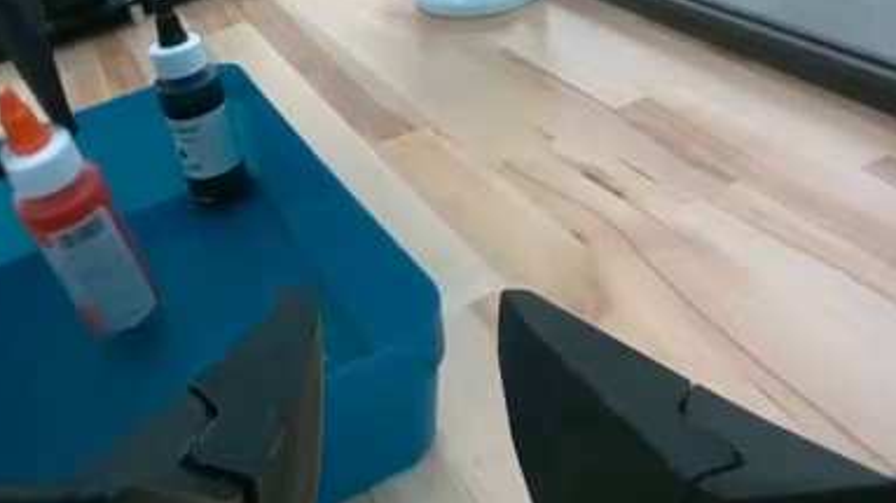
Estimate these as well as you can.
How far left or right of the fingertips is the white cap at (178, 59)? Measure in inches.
Just about 3.6 in to the left.
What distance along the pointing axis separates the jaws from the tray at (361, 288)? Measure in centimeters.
Around 18.7 cm forward.
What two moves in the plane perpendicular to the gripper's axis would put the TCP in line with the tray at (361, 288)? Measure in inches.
Go 0.1 in to the left and 3.8 in down.
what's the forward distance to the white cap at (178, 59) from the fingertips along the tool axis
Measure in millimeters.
Roughly 285 mm.
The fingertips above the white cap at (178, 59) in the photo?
No.
